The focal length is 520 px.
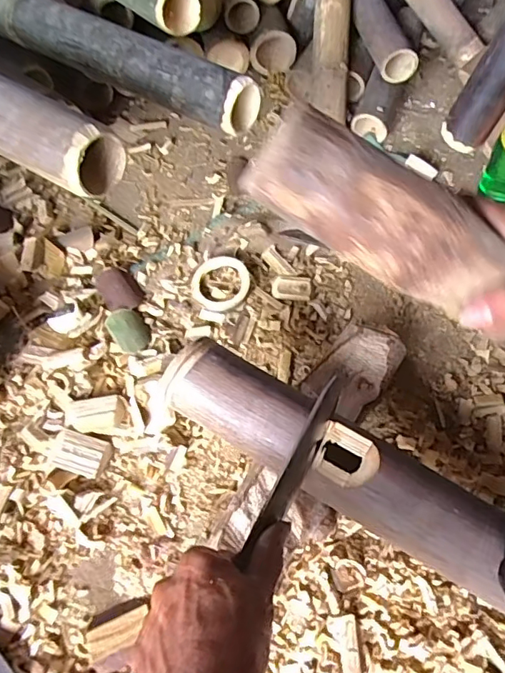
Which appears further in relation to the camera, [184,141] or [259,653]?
[184,141]

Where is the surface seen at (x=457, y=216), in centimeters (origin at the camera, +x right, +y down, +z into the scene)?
(12.4, -7.3, 29.8)

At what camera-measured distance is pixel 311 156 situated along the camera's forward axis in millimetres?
278

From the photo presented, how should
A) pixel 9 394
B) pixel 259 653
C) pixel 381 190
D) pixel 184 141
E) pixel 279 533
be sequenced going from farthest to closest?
pixel 184 141 > pixel 9 394 > pixel 279 533 > pixel 259 653 > pixel 381 190

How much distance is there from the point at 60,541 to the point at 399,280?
0.413m

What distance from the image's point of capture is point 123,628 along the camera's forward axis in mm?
487

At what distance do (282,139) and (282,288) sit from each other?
0.370 meters

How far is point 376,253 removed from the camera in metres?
0.303

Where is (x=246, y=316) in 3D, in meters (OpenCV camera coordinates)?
(-0.006, -0.026, 0.633)

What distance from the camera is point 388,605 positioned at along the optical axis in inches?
19.10

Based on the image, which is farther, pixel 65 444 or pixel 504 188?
pixel 504 188

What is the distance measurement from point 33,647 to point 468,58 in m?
0.924

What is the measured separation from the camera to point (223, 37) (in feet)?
2.542

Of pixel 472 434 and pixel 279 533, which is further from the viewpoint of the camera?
pixel 472 434

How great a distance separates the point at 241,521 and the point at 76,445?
19.5 cm

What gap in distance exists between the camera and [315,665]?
46.6 centimetres

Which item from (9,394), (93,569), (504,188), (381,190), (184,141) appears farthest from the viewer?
(184,141)

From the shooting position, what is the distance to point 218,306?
0.640 meters

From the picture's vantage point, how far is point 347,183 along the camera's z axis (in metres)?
0.285

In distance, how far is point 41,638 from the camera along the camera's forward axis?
486 mm

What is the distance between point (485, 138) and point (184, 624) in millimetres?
702

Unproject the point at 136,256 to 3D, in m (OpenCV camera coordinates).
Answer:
(-0.149, -0.106, 0.689)

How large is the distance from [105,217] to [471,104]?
0.533 metres
